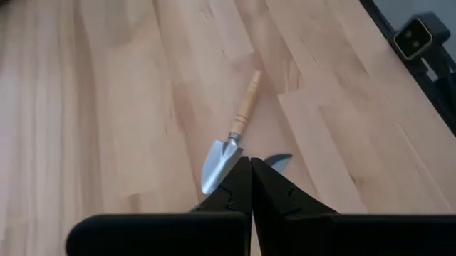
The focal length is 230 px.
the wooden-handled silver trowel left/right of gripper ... left
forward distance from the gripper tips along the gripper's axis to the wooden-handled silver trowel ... 167 millimeters
